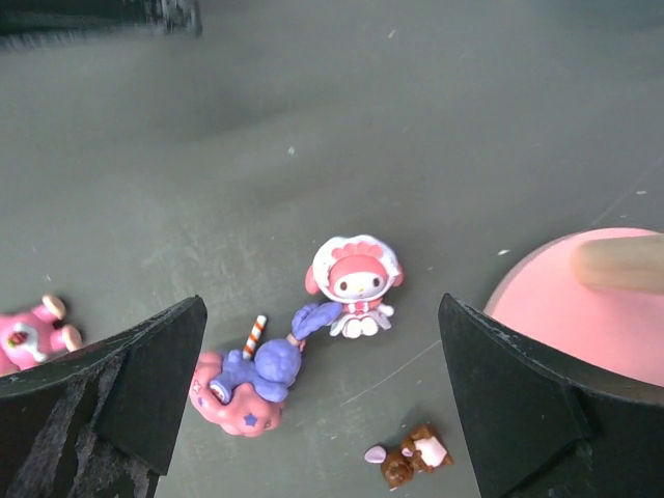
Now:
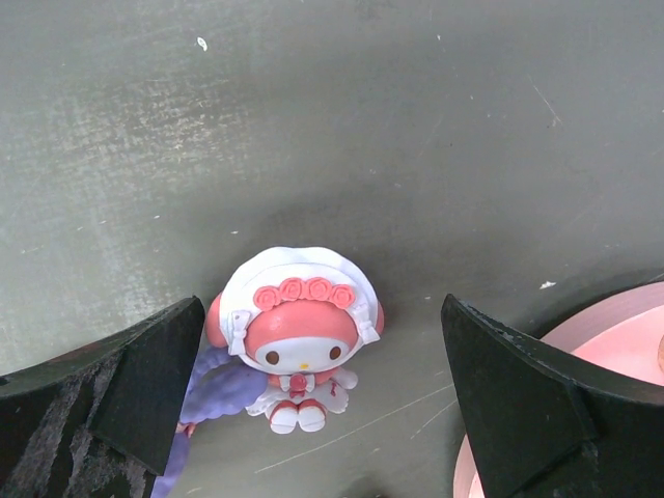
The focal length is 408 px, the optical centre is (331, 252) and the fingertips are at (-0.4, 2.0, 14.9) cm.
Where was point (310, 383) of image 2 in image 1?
[366, 306]
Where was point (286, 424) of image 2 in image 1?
[355, 332]
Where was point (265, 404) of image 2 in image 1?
[342, 322]
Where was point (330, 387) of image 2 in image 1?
[378, 312]
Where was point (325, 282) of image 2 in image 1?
[365, 243]
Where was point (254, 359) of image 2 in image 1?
[334, 293]
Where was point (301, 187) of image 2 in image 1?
[346, 211]
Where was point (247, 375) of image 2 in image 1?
[330, 304]
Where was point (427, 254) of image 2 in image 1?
[424, 241]
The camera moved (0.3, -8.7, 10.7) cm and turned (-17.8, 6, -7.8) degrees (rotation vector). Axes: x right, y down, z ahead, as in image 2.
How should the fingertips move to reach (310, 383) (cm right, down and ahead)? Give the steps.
Same point in image 1: (366, 306)
Lens distortion: small
With the camera's turn undone = (366, 306) rotated by (17.8, -6, 7.8) degrees = (324, 180)
Disparity in y = 180 - 383 = -203 px
Pixels from centre = 180 - 252 = -72 px
Depth = (focal length * move down - pixels from centre * move ahead) / disparity = (408 * (-8.7) - (-72) * 10.7) / (-203) = (-3549.6 - (-770.4)) / (-203) = -2779.2 / (-203) = 13.7 cm
Right of the camera = (x - centre x) * depth / focal length = (310 - 331) * 13.7 / 408 = -0.7 cm
Down from the camera = (y - centre y) * depth / focal length = (383 - 252) * 13.7 / 408 = 4.4 cm
From the fingertips = (right, down, depth) - fingertips = (-0.7, 4.4, 13.7) - (-0.4, 2.0, 14.9) = (-0.3, 2.4, -1.2) cm
If I closed now, would that point be between the fingertips? maybe
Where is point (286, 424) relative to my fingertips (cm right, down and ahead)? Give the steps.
Same point in image 1: (355, 332)
Lens distortion: small
With the camera's turn undone = (355, 332) rotated by (17.8, -6, 7.8) degrees = (310, 204)
Disparity in y = 204 - 424 = -220 px
Pixels from centre = 204 - 252 = -48 px
Depth = (focal length * move down - pixels from centre * move ahead) / disparity = (408 * (-8.7) - (-48) * 10.7) / (-220) = (-3549.6 - (-513.6)) / (-220) = -3036 / (-220) = 13.8 cm
Right of the camera = (x - centre x) * depth / focal length = (286 - 331) * 13.8 / 408 = -1.5 cm
Down from the camera = (y - centre y) * depth / focal length = (424 - 252) * 13.8 / 408 = 5.8 cm
From the fingertips = (right, down, depth) - fingertips = (-1.5, 5.8, 13.8) - (-0.4, 2.0, 14.9) = (-1.1, 3.8, -1.1) cm
If I closed now, would that point be between the fingertips? maybe
